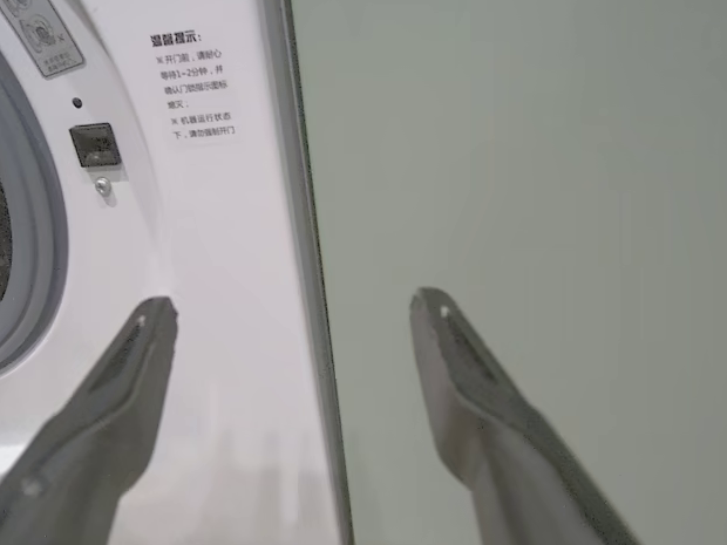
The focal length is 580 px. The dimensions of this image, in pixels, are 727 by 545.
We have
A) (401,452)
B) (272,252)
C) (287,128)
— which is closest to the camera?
(287,128)

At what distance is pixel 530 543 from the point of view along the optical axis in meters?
0.07

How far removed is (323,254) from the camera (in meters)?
0.29

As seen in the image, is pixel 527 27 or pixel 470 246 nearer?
pixel 527 27

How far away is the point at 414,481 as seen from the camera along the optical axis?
38.2cm

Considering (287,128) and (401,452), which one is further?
(401,452)

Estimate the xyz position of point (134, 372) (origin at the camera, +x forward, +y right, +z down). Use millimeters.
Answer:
(83, -34, 15)

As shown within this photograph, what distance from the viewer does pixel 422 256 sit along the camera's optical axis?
285 mm

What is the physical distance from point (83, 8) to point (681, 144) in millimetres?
257

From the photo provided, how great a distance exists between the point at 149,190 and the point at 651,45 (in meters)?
0.23

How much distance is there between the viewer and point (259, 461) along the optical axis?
0.38 m

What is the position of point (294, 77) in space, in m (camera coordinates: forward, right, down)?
(0.241, -0.030, -0.084)

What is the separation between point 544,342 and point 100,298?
10.04 inches

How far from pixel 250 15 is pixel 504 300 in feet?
0.60

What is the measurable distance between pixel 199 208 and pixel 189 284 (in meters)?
0.05

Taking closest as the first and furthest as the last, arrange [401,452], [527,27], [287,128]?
[527,27] → [287,128] → [401,452]

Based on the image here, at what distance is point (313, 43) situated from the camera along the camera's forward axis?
8.98 inches

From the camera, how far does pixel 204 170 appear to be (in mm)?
262

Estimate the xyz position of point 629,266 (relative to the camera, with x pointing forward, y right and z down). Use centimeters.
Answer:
(28.6, 12.4, -0.3)

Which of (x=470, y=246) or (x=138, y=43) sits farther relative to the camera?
(x=470, y=246)

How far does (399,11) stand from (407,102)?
37mm

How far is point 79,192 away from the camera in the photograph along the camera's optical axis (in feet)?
0.96

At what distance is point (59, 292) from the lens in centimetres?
33.7
